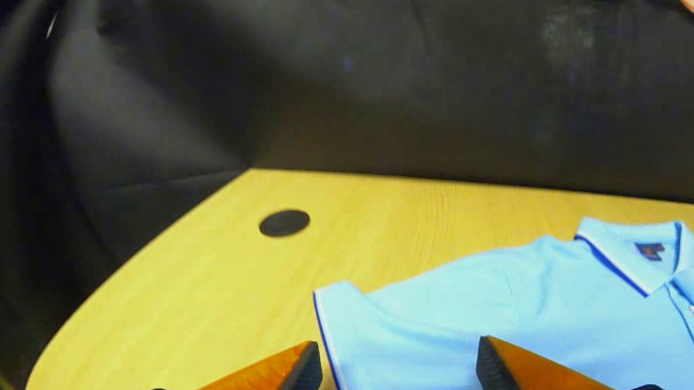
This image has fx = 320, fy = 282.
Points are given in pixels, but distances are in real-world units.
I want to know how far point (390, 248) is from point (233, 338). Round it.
about 0.15 m

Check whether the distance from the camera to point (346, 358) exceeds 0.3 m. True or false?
false

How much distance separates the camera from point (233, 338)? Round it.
about 0.17 m

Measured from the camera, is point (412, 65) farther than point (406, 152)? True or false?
false

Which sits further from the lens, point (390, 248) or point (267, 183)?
point (267, 183)

